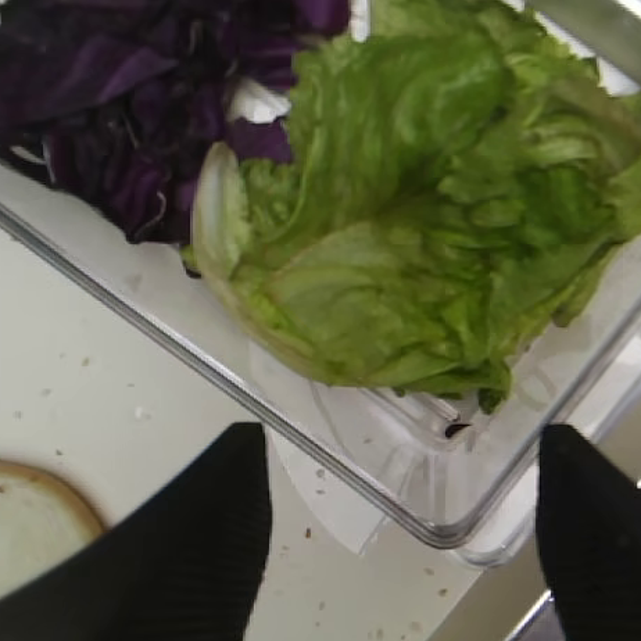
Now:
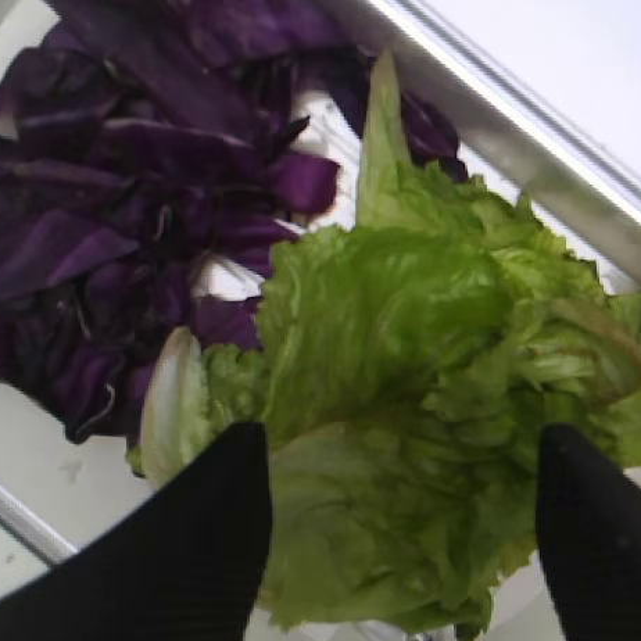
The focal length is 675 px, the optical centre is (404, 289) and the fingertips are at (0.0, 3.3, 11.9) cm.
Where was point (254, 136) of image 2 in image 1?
out of view
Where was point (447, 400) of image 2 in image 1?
[461, 182]
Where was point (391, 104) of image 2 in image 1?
out of view
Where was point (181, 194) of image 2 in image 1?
[209, 17]
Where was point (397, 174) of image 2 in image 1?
out of view
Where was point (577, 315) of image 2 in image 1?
[577, 97]
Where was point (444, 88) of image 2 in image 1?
out of view
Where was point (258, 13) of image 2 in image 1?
out of view
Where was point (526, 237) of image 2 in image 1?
[531, 44]
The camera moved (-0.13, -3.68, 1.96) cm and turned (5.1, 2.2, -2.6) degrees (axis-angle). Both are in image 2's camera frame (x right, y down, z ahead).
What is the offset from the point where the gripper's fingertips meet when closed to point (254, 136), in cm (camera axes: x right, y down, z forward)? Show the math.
In image 1: out of view, so can't triangulate
Depth ≈ 16.6 cm
Right of the camera = (x − centre x) × depth ÷ focal length = (254 − 404) × 16.6 ÷ 675 = -3.7 cm
Down from the camera = (y − centre y) × depth ÷ focal length = (136 − 289) × 16.6 ÷ 675 = -3.8 cm
From the fingertips = (right, down, depth) − fingertips = (-3.7, -3.8, 16.6) − (0.0, 3.3, 11.9) = (-3.7, -7.1, 4.7) cm
If I closed now, would that point be between the fingertips? no
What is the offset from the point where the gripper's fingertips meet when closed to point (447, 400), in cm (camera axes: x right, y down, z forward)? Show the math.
In image 1: (461, 182)
Lens distortion: small
With the camera's turn undone = (461, 182) rotated by (-5.1, -2.2, 2.6) degrees = (438, 245)
Parallax in y = 245 − 400 = -155 px
Pixels from centre = 245 − 289 = -44 px
Depth = (focal length × move down − pixels from centre × move ahead) ÷ parallax = (675 × (-3.68) − (-44) × 1.96) ÷ (-155) = (-2484 − (-86.24)) ÷ (-155) = -2397.76 ÷ (-155) = 15.5 cm
Right of the camera = (x − centre x) × depth ÷ focal length = (447 − 404) × 15.5 ÷ 675 = 1.0 cm
Down from the camera = (y − centre y) × depth ÷ focal length = (400 − 289) × 15.5 ÷ 675 = 2.5 cm
From the fingertips = (right, down, depth) − fingertips = (1.0, 2.5, 15.5) − (0.0, 3.3, 11.9) = (1.0, -0.8, 3.6) cm
If I closed now, would that point be between the fingertips? no
